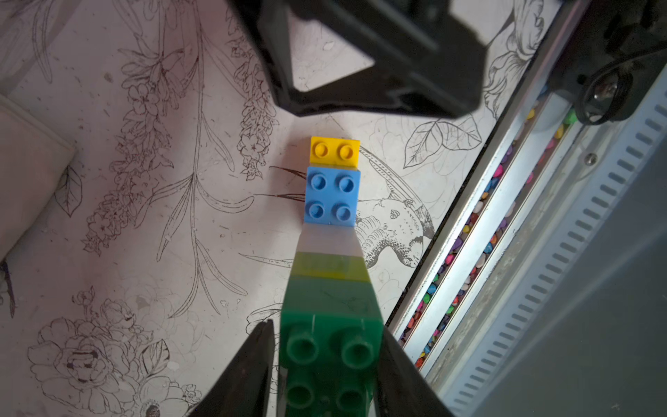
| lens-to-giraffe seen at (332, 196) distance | 5.5 inches |
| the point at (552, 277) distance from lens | 8.9 inches |
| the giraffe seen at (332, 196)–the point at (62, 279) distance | 10.1 inches |
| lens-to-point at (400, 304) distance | 9.1 inches |
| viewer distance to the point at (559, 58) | 7.0 inches |
